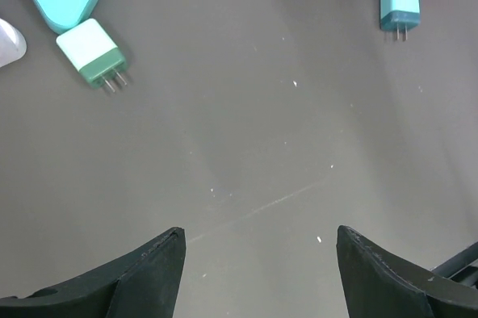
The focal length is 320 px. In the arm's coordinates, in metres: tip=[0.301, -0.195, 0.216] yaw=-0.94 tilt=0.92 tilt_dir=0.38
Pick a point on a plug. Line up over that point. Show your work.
Plug: at (90, 50)
Going straight down, the gripper lands at: (204, 214)
Offset right in the image: about -0.104 m
Offset up in the image: about 0.149 m
Image right, in the arm's axes = (cos(yaw), sin(yaw)) = (cos(-0.94), sin(-0.94)) = (0.590, -0.808)
Image up, in the arm's axes = (-sin(yaw), cos(yaw)) = (0.808, 0.590)
Move = offset right * image right + offset up * image up = -0.104 * (0.590, -0.808) + 0.149 * (0.808, 0.590) = (0.059, 0.172) m
Goal = tip + move = (0.301, -0.195) + (0.059, 0.172) = (0.360, -0.023) m
Distance to move = sqrt(0.059^2 + 0.172^2) = 0.182 m
Lined up before moving (within 0.02 m)? 0.182 >= 0.02, so no
